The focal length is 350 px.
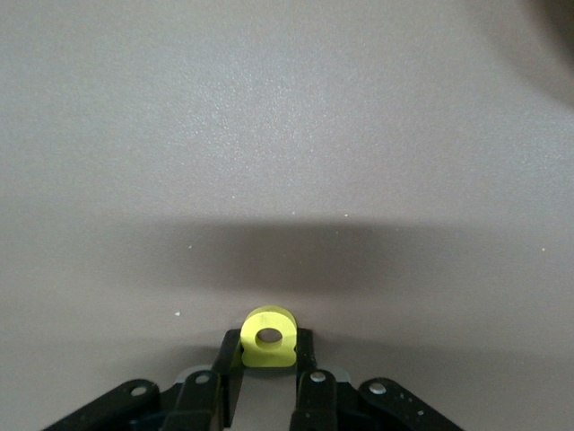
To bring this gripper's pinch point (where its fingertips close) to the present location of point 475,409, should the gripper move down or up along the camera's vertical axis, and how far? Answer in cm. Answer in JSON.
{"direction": "down", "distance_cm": 2.7}

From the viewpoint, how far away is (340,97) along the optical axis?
0.146m

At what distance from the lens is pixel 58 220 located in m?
0.150

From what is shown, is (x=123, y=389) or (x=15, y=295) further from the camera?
(x=15, y=295)

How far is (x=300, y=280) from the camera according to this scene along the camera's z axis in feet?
0.507

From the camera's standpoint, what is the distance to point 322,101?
0.480 feet

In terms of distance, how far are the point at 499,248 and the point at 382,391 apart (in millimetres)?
90

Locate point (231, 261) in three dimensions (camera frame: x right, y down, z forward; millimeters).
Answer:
(-26, 19, 153)

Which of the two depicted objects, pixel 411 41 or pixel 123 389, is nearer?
pixel 123 389

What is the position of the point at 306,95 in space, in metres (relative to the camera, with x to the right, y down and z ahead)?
(0.007, -0.052, 0.146)

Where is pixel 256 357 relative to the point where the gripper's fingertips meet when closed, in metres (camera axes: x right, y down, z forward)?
(-0.004, -0.003, -0.015)

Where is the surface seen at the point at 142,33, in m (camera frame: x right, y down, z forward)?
(-0.061, -0.077, 0.142)

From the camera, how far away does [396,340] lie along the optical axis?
15.8cm

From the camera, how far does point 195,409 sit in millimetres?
95

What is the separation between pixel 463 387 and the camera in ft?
0.526

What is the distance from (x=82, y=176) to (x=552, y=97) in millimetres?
205

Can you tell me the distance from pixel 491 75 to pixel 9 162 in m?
0.209

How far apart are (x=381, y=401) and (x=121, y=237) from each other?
121 mm

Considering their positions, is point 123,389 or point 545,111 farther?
point 545,111

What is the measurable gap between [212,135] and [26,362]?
0.436 ft

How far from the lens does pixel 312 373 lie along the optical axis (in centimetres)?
11.9

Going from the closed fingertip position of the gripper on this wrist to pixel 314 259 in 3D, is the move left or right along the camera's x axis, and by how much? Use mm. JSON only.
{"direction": "right", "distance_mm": 21}

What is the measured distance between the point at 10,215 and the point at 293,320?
0.432 ft

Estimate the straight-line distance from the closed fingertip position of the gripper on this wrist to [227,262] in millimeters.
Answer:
48

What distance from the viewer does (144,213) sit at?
150 millimetres
